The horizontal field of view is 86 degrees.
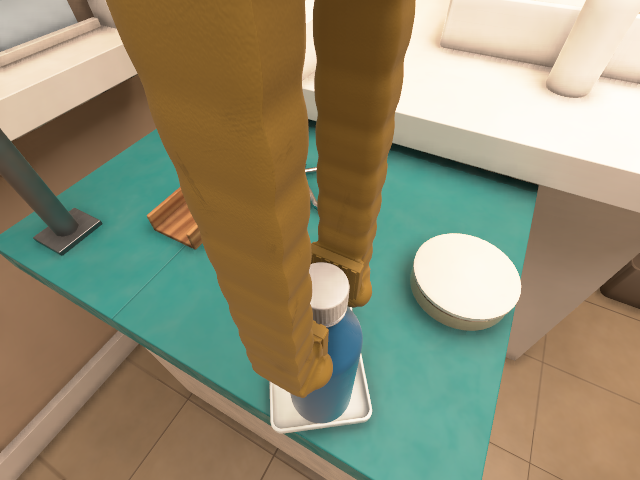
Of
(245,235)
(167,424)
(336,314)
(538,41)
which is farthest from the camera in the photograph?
(167,424)

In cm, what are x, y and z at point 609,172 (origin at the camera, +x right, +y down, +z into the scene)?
(40.1, -9.3, 47.6)

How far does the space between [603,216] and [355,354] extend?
721mm

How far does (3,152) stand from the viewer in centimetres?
39.1

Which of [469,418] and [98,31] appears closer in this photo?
[469,418]

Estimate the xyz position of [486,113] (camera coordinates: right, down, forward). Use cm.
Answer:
(27.0, -20.5, 55.8)

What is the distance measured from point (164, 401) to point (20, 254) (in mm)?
763

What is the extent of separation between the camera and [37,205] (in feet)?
1.466

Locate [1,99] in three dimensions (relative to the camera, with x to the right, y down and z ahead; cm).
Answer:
(-48.7, -21.5, 52.6)

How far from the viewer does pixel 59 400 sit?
982 mm

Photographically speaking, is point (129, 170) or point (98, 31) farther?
point (98, 31)

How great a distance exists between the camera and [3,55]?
58.7 centimetres

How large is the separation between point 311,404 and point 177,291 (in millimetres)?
273

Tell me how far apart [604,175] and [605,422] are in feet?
3.100

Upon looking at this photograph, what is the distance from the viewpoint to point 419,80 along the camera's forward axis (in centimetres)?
63.2

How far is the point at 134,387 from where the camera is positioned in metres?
1.099

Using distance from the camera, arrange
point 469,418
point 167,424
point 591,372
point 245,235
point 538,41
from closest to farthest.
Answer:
point 245,235, point 469,418, point 538,41, point 167,424, point 591,372

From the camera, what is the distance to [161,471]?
3.132 ft

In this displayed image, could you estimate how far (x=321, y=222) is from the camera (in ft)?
0.580

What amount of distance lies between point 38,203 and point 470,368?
56.6cm

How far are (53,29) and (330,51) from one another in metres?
0.823

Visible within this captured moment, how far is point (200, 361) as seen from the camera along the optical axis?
384mm

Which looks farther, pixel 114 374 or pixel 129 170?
pixel 114 374
